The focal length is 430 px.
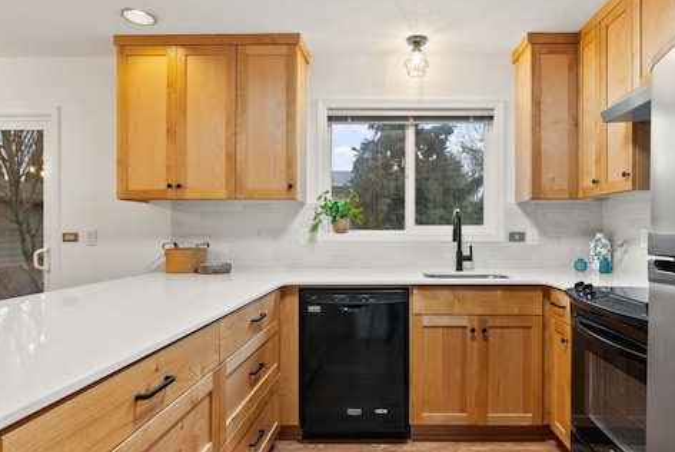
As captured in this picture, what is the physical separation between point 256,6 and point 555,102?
6.28ft

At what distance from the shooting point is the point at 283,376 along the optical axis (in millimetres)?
2528

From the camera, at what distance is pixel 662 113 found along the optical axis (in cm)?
88

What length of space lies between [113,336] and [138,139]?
80.3 inches

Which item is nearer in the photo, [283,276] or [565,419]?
[565,419]

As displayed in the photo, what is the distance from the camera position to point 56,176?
10.9ft

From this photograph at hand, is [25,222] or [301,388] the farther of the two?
[25,222]

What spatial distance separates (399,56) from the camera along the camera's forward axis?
10.1 feet

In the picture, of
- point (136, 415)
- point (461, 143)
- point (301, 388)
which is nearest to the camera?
point (136, 415)

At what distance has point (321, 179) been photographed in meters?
3.18

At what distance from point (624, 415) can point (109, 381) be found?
5.40ft

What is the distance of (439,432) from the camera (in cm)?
244

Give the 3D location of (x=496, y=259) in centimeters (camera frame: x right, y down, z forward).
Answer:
(116, 24, 298)

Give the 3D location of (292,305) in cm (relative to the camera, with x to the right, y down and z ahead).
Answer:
(-25, 47, 254)

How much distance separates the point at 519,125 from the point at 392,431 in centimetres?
217

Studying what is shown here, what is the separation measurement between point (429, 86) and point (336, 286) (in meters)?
1.62

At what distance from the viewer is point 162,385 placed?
1171mm

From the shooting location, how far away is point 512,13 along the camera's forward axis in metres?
2.41

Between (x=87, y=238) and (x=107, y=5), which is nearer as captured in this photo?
(x=107, y=5)

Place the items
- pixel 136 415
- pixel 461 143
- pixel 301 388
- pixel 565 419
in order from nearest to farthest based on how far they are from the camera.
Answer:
1. pixel 136 415
2. pixel 565 419
3. pixel 301 388
4. pixel 461 143

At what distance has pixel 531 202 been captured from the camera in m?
2.95

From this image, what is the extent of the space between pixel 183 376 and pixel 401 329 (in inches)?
55.2

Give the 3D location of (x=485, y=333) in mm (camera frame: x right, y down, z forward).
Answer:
(864, 627, 2393)
